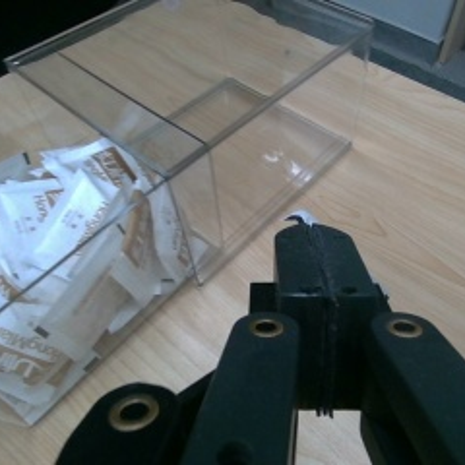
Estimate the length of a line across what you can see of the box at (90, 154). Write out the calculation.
Real span ~ 18.2 cm
Endpoints: (11, 59), (195, 281)
Span in the image = sqrt((195 - 11)**2 + (281 - 59)**2) = 288 px
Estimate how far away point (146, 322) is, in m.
0.277
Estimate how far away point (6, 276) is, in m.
0.223
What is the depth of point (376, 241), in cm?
31.2
